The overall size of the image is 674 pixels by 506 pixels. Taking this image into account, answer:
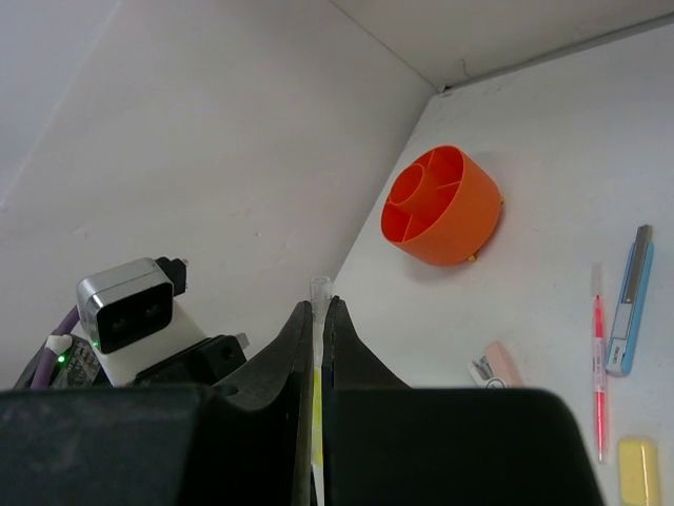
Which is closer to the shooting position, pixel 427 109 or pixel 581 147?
pixel 581 147

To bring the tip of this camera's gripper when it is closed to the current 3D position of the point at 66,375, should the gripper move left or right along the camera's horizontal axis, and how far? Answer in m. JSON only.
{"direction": "left", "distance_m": 0.161}

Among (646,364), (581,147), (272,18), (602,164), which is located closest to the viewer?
(646,364)

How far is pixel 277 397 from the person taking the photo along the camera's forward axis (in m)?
0.063

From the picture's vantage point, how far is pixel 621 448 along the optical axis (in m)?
0.313

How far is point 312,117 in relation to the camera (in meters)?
0.807

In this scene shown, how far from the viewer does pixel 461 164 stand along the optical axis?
21.24 inches

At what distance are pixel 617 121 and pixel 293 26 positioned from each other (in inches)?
22.71

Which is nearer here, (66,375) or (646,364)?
(66,375)

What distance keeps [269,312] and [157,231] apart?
0.256 meters

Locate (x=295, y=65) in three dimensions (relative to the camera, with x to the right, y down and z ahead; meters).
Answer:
(-0.083, -0.359, 0.783)

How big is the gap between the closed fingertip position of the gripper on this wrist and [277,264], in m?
0.678

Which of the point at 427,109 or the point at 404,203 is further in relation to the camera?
the point at 427,109

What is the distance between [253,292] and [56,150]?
40.2 cm

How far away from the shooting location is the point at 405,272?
654 mm

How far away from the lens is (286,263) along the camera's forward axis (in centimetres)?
82.4

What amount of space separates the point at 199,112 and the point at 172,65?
0.280 feet

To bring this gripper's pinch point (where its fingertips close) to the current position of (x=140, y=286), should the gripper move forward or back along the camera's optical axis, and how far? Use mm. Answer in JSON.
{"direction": "forward", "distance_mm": 70}

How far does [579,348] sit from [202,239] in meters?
0.615

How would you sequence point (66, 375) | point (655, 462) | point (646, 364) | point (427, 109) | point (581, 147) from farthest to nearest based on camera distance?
point (427, 109)
point (581, 147)
point (646, 364)
point (655, 462)
point (66, 375)

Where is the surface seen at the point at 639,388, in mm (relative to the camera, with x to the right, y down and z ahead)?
(240, 106, 329)

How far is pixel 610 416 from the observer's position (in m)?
0.335

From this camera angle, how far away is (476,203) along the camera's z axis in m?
0.500

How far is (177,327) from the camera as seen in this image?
0.249m

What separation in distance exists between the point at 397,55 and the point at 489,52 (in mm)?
209

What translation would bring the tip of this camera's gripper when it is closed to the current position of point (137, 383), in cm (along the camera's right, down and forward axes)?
(-10.3, 4.9, 7.2)

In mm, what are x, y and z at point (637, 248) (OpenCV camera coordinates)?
(272, -7, 375)
